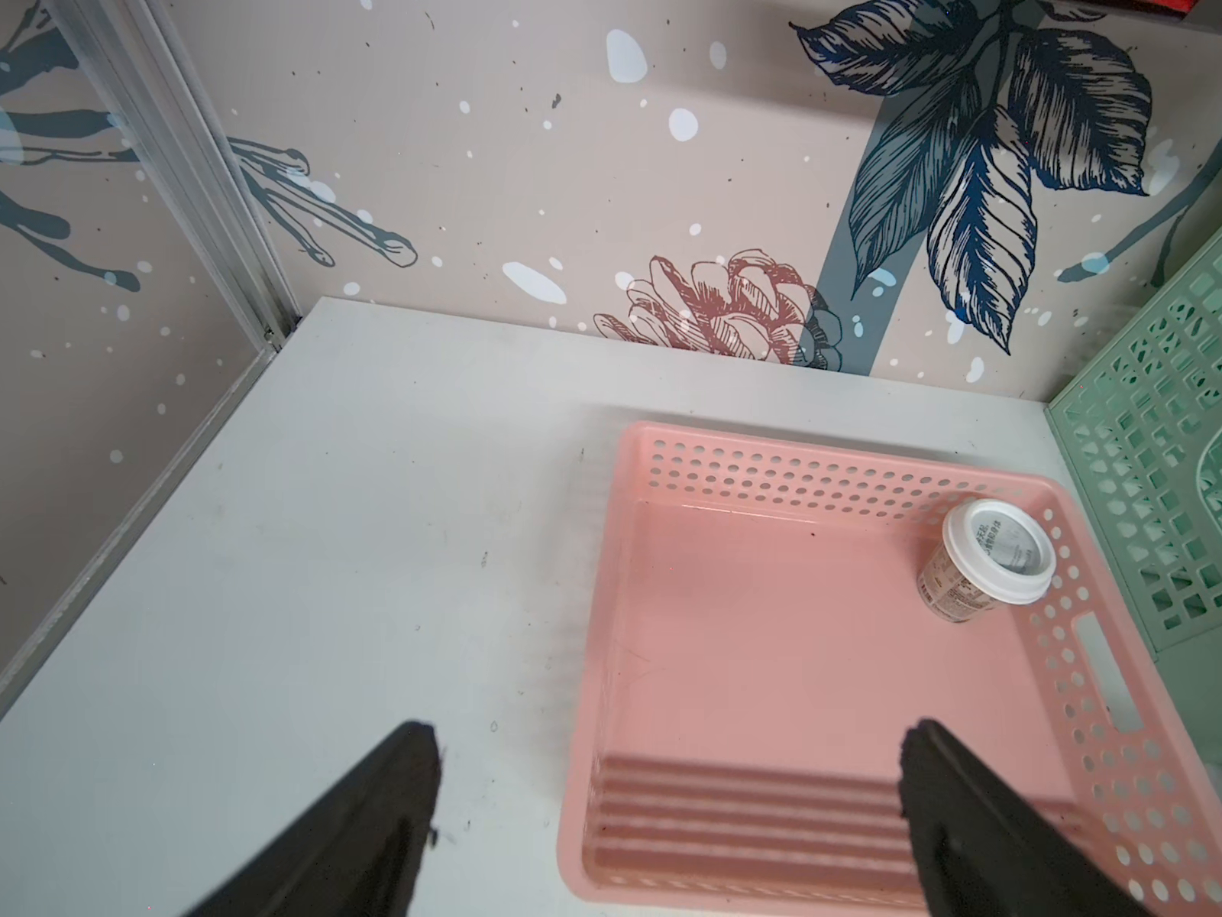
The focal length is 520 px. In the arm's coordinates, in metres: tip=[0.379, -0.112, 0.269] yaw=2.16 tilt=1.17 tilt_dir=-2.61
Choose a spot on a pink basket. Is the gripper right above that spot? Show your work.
Pink basket: pixel (774, 654)
Spot straight below the gripper: (610, 852)
Gap right in the picture ≈ 0.110 m
Gap up in the picture ≈ 0.108 m
Picture right, in the arm's axes = (cos(yaw), sin(yaw)) = (cos(2.16), sin(2.16)) = (-0.556, 0.831)
Picture up, in the arm's axes = (-sin(yaw), cos(yaw)) = (-0.831, -0.556)
Move = gap right * picture right + gap up * picture up = 0.110 * (-0.556, 0.831) + 0.108 * (-0.831, -0.556) = (-0.151, 0.031) m
Goal = tip + move = (0.379, -0.112) + (-0.151, 0.031) = (0.228, -0.081) m
Distance to move = sqrt((-0.151)^2 + 0.031^2) = 0.154 m
Lined up (within 0.02 m)? 0.154 >= 0.02, so no
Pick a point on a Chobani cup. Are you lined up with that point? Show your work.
Chobani cup: pixel (993, 565)
Spot straight below the gripper: (610, 852)
Gap right in the picture ≈ 0.240 m
Gap up in the picture ≈ 0.140 m
Picture right, in the arm's axes = (cos(yaw), sin(yaw)) = (cos(2.16), sin(2.16)) = (-0.556, 0.831)
Picture up, in the arm's axes = (-sin(yaw), cos(yaw)) = (-0.831, -0.556)
Move = gap right * picture right + gap up * picture up = 0.240 * (-0.556, 0.831) + 0.140 * (-0.831, -0.556) = (-0.250, 0.122) m
Goal = tip + move = (0.379, -0.112) + (-0.250, 0.122) = (0.129, 0.010) m
Distance to move = sqrt((-0.250)^2 + 0.122^2) = 0.278 m
Lined up (within 0.02 m)? 0.278 >= 0.02, so no
